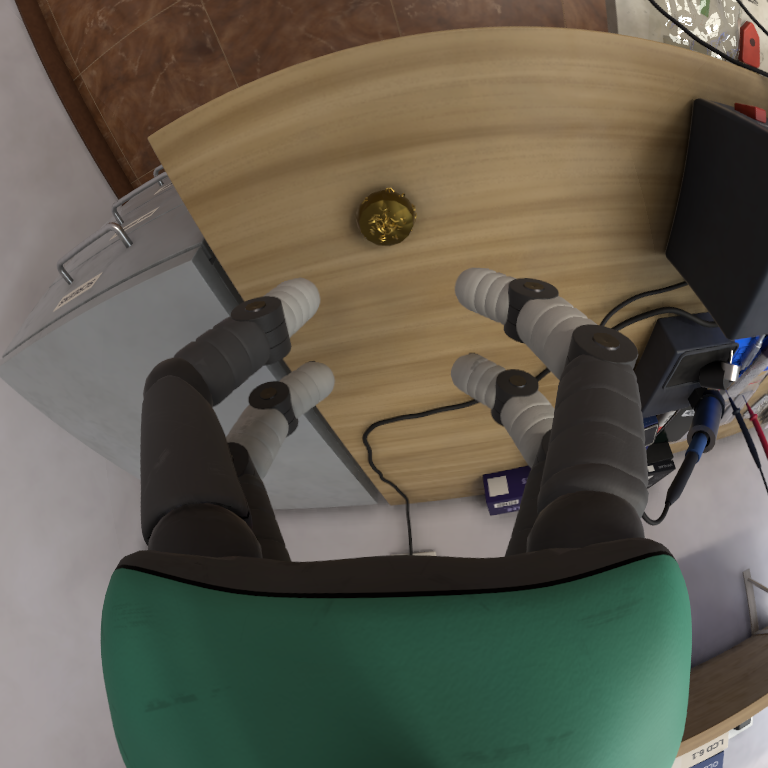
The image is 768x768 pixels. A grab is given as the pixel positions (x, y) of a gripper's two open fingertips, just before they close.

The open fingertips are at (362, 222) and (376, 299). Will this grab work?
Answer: No

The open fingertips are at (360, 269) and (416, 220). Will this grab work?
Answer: No

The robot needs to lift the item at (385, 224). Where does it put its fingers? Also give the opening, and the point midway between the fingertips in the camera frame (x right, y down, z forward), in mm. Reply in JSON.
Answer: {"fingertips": [[338, 216], [433, 212]], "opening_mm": 59, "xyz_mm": [1, -104, 203]}

